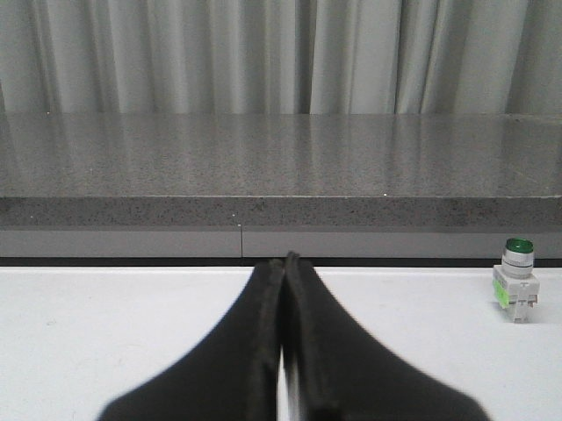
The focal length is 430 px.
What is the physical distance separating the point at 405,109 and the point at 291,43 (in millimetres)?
328

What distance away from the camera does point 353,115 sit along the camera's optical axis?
1084 mm

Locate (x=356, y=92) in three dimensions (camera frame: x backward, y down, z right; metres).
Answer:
(-1.080, -0.250, 0.185)

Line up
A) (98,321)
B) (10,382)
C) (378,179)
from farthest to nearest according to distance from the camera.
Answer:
(378,179) → (98,321) → (10,382)

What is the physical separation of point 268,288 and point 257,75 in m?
1.052

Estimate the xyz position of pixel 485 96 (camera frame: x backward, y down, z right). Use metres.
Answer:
(-1.115, -0.248, 0.519)

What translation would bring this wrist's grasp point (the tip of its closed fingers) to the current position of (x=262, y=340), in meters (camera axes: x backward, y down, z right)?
(0.043, -0.008, -0.003)

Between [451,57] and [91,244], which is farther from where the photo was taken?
[451,57]

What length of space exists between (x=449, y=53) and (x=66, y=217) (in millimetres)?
950

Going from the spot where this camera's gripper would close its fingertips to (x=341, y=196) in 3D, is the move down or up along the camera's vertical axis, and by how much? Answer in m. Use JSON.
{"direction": "up", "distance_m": 0.028}

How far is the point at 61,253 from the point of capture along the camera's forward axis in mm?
532

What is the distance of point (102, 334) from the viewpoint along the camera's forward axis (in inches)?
16.16

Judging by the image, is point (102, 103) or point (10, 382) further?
point (102, 103)

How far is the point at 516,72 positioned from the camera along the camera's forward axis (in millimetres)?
1095

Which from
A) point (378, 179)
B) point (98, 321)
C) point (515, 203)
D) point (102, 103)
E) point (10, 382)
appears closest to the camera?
point (10, 382)

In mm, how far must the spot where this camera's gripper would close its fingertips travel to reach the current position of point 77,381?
313

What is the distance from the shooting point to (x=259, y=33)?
106.8 cm

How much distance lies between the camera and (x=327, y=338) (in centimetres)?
7.5

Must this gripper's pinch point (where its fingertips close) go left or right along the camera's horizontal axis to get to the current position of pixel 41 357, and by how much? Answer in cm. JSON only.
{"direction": "left", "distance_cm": 20.8}

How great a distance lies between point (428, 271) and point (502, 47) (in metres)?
0.792

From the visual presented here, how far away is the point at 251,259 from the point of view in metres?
0.538

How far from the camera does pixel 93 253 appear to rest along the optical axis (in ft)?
1.750

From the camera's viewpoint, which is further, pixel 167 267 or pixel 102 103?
pixel 102 103

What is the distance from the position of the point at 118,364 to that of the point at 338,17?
91.5 centimetres

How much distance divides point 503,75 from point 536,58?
11.7cm

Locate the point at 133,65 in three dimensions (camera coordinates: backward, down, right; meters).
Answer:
(-1.063, -0.312, -0.362)

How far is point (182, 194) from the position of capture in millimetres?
508
